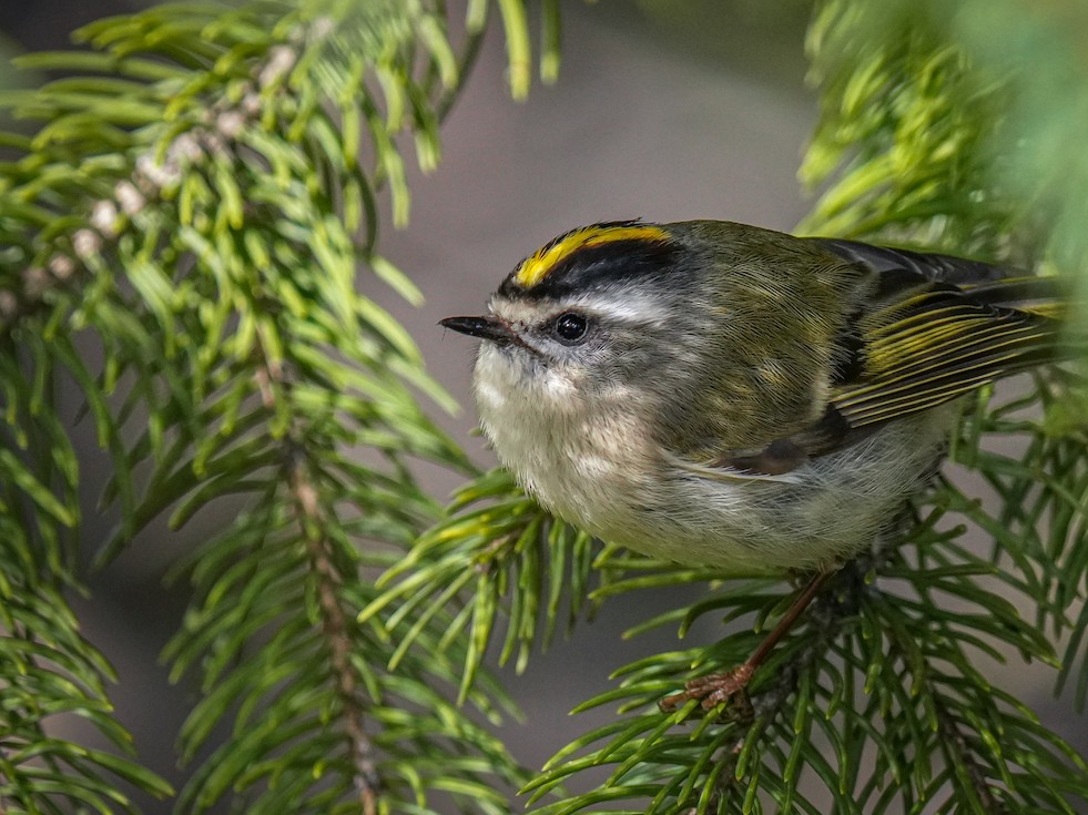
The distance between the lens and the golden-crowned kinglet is 22.2 centimetres.
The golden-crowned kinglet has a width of 4.4 centimetres.
